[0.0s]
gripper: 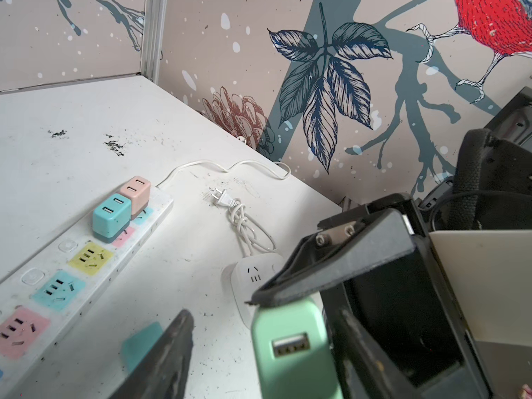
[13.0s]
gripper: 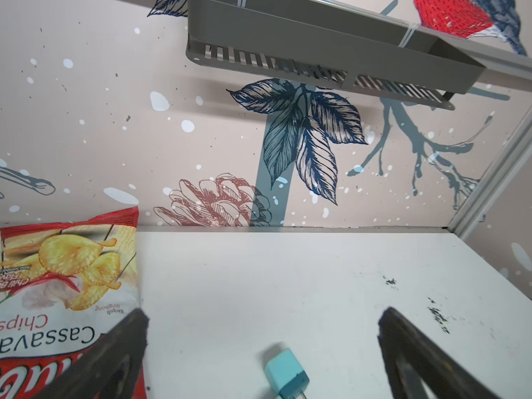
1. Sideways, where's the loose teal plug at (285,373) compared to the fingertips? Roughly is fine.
Close to 3 cm right.
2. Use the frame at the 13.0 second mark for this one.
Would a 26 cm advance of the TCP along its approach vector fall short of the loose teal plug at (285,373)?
no
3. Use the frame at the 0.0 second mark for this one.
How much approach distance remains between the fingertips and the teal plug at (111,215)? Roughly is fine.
Roughly 18 cm ahead of the tips.
